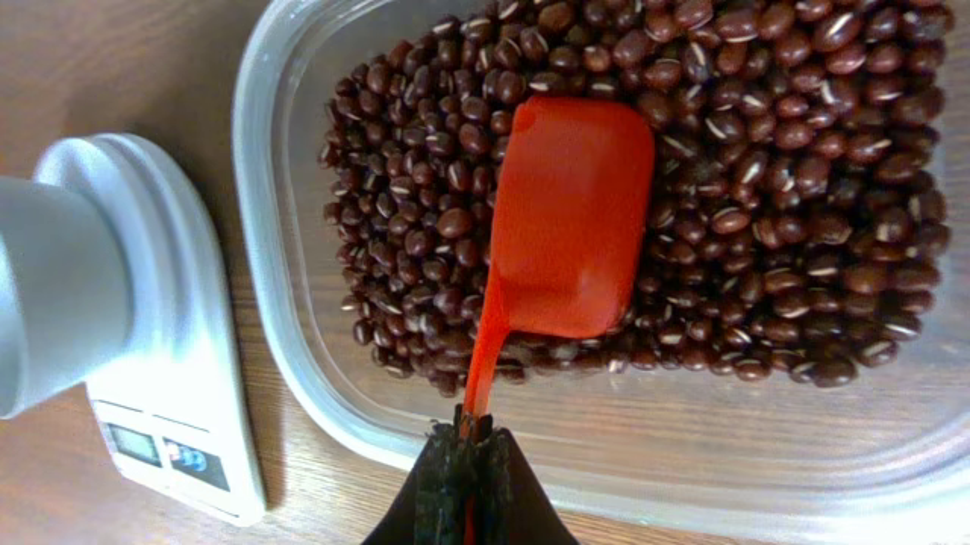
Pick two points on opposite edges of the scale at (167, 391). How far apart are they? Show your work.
Actual size: about 21.9 cm
Edges: (107, 135), (200, 510)
Size in pixels = sqrt((200 - 107)^2 + (510 - 135)^2) = 386 px
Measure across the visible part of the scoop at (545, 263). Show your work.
Actual size: about 3.1 cm
Edges: (490, 255), (634, 277)
Size in pixels = sqrt((634 - 490)^2 + (277 - 255)^2) = 146 px
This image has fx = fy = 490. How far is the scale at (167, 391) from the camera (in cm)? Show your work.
Distance = focal length * actual size / size in pixels = 490 * 21.9 / 386 = 27.8 cm
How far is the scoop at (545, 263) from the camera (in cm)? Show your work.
Distance = focal length * actual size / size in pixels = 490 * 3.1 / 146 = 10.4 cm
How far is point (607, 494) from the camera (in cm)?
17.1
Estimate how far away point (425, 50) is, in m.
0.123
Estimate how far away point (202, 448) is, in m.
0.270
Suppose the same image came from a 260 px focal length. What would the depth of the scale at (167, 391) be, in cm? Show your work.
Distance = focal length * actual size / size in pixels = 260 * 21.9 / 386 = 14.8 cm
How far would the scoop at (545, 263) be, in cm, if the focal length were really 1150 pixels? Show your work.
Distance = focal length * actual size / size in pixels = 1150 * 3.1 / 146 = 24.4 cm
